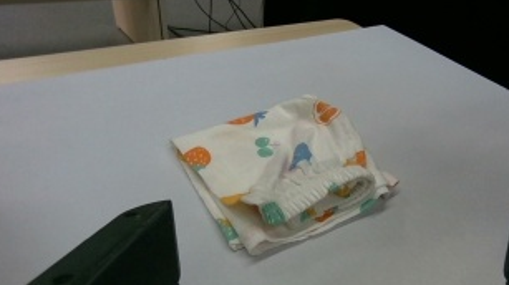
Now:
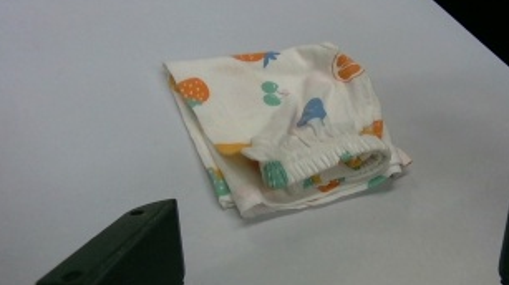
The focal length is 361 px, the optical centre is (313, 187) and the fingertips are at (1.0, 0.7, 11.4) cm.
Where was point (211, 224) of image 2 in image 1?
[225, 265]
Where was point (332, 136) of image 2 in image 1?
[319, 172]
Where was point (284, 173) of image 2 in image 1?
[280, 211]
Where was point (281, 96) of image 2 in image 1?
[272, 148]
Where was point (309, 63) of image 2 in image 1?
[293, 115]
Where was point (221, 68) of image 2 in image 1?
[219, 134]
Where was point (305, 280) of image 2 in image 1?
out of view
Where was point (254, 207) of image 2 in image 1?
[259, 245]
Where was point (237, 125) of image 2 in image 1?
[237, 178]
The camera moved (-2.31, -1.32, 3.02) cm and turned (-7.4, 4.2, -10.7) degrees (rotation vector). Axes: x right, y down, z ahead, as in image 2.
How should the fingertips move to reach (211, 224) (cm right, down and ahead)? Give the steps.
Match in image 1: (225, 265)
Lens distortion: small
With the camera's turn undone = (225, 265) rotated by (7.4, -4.2, 10.7) degrees = (189, 199)
Shift in y = 199 - 224 = -25 px
Pixels from centre = 199 - 187 = 12 px
Depth = (focal length * move down - pixels from centre * move ahead) / shift = (361 * (-1.32) - 12 * 3.02) / (-25) = (-476.52 - 36.24) / (-25) = -512.76 / (-25) = 20.5 cm
Right of the camera = (x - centre x) * depth / focal length = (211 - 313) * 20.5 / 361 = -5.8 cm
Down from the camera = (y - centre y) * depth / focal length = (224 - 187) * 20.5 / 361 = 2.1 cm
Offset = (right, down, depth) - fingertips = (-5.8, 2.1, 20.5) - (1.0, 0.7, 11.4) = (-6.8, 1.4, 9.1) cm
Would closing now pinch that exact spot? no
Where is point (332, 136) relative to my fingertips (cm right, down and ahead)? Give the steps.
Match in image 1: (319, 172)
Lens distortion: small
With the camera's turn undone = (319, 172) rotated by (7.4, -4.2, 10.7) degrees = (300, 124)
Shift in x = 300 - 332 = -32 px
Pixels from centre = 300 - 313 = -13 px
Depth = (focal length * move right - pixels from centre * move ahead) / shift = (361 * (-2.31) - (-13) * 3.02) / (-32) = (-833.91 - (-39.26)) / (-32) = -794.65 / (-32) = 24.8 cm
Right of the camera = (x - centre x) * depth / focal length = (332 - 313) * 24.8 / 361 = 1.3 cm
Down from the camera = (y - centre y) * depth / focal length = (136 - 187) * 24.8 / 361 = -3.5 cm
Offset = (right, down, depth) - fingertips = (1.3, -3.5, 24.8) - (1.0, 0.7, 11.4) = (0.3, -4.2, 13.4) cm
Would closing now pinch that exact spot? no
